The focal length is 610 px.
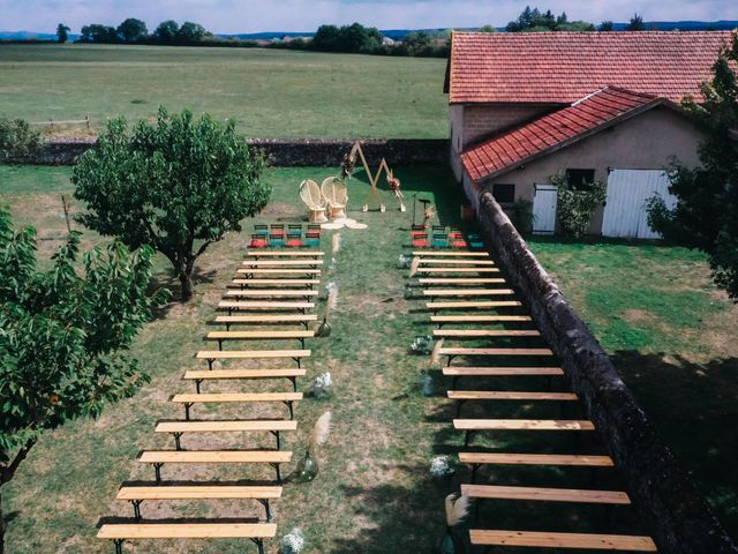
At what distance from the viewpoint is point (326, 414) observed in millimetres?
10820

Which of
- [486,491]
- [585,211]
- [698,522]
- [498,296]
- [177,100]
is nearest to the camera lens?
[698,522]

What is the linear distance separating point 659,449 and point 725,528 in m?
1.89

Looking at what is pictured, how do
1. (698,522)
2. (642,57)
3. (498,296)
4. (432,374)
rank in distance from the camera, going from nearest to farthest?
(698,522), (432,374), (498,296), (642,57)

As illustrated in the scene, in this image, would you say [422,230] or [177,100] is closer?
[422,230]

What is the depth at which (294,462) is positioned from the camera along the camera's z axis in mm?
10930

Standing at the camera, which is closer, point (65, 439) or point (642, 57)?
point (65, 439)

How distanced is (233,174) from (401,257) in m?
6.37

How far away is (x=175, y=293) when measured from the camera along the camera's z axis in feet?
60.0

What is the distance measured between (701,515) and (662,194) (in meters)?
17.4

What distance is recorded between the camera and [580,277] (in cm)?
1909

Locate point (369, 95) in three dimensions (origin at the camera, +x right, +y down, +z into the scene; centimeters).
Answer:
(6, -1913, 6412)

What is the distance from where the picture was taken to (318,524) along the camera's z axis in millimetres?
9500

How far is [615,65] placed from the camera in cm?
2766

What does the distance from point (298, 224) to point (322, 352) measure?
1029 cm

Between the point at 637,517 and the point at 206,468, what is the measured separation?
7255mm

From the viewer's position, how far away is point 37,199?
27.9 metres

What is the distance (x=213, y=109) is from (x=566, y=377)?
49.5 m

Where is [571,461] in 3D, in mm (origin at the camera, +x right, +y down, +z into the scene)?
(3296, 2996, 9914)

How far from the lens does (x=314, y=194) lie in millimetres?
25953

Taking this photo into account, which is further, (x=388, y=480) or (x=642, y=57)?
(x=642, y=57)

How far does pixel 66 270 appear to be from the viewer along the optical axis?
7.41 meters

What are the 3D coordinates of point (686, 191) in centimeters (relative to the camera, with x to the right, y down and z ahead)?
(613, -166, 1174)
